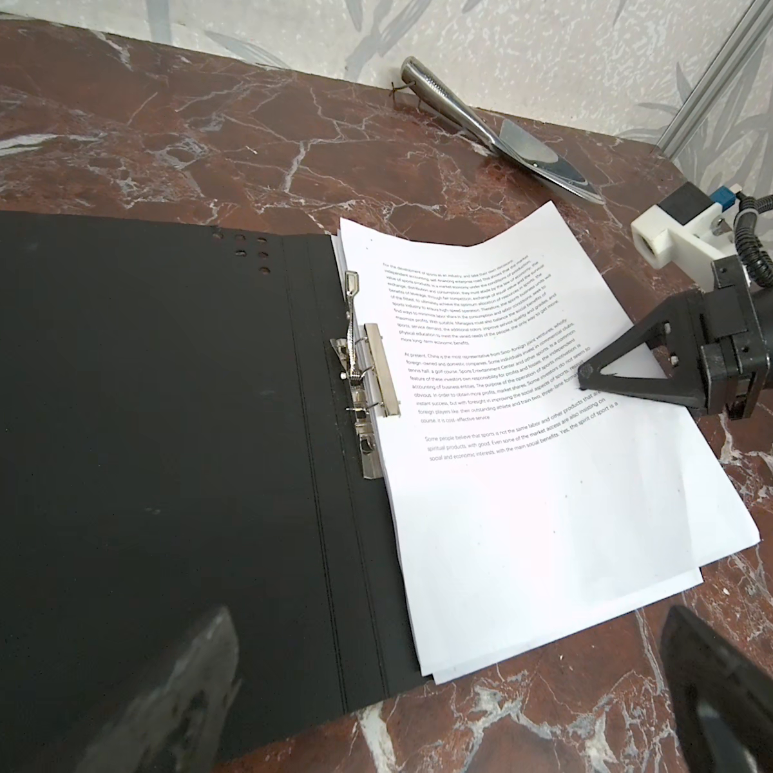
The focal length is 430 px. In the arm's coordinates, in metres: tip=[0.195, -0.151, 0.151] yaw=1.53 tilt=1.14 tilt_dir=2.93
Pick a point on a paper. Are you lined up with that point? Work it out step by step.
Paper: at (549, 484)
Spot straight below the gripper: (335, 691)
Gap right in the picture ≈ 0.129 m
Gap up in the picture ≈ 0.113 m
Picture right, in the arm's axes = (cos(yaw), sin(yaw)) = (cos(1.53), sin(1.53)) = (0.041, 0.999)
Picture up, in the arm's axes = (-sin(yaw), cos(yaw)) = (-0.999, 0.041)
Move = gap right × picture right + gap up × picture up = 0.129 × (0.041, 0.999) + 0.113 × (-0.999, 0.041) = (-0.108, 0.134) m
New position = tip + move = (0.195, -0.151) + (-0.108, 0.134) = (0.087, -0.017) m
Length of the move = √((-0.108)² + 0.134²) = 0.172 m
Lined up (within 0.02 m)? 0.172 ≥ 0.02, so no
